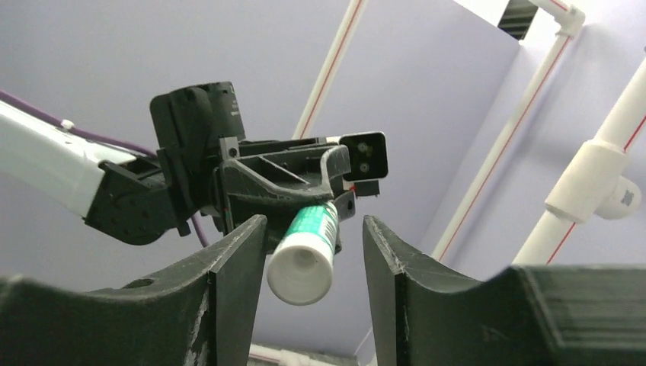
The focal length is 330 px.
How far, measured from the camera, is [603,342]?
0.098ft

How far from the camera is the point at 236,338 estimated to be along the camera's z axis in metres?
0.103

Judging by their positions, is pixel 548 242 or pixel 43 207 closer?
pixel 548 242

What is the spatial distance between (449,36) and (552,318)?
2.538ft

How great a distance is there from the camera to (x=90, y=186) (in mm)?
274

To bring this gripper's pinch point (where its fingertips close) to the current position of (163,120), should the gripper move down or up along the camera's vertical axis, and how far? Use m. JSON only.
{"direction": "up", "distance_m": 0.069}

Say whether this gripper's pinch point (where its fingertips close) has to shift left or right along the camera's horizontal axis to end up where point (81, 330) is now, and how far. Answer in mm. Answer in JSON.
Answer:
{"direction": "left", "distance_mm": 27}

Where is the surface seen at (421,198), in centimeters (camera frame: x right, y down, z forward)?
(22.5, 4.2, 80.3)

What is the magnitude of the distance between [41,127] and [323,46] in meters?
0.489

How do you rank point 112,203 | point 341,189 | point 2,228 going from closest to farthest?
1. point 341,189
2. point 112,203
3. point 2,228

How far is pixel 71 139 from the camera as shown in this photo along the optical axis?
11.15 inches

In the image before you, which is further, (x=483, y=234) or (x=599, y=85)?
(x=483, y=234)

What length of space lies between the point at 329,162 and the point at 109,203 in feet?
0.635

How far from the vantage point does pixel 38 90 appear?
0.558 meters

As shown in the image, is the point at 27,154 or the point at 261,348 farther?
the point at 261,348

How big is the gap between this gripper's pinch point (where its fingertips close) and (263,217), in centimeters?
2.4

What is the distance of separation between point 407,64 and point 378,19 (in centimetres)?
10.8

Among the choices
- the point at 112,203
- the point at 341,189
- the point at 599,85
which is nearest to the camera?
the point at 341,189

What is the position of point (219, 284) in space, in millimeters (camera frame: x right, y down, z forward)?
(-29, 27, 87)

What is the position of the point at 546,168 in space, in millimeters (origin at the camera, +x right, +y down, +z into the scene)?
(396, -23, 596)

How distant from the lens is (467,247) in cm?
71.0

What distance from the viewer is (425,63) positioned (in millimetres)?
699

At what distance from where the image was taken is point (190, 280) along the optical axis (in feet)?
0.254

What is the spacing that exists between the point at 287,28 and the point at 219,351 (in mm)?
637

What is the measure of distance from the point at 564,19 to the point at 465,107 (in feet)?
0.768

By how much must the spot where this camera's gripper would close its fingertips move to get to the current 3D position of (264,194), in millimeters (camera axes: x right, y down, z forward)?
(-28, -12, 24)

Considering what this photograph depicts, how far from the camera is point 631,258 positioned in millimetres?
449
